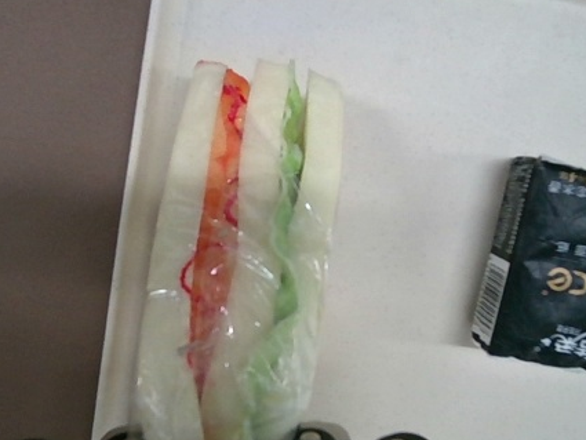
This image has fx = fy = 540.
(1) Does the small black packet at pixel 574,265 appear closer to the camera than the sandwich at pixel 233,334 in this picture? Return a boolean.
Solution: False
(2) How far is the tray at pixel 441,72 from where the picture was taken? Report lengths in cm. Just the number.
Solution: 20.5
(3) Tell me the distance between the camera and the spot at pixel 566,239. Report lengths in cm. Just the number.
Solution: 18.4
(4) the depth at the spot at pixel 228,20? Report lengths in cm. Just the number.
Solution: 20.3
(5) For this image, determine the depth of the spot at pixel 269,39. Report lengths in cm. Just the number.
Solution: 20.4
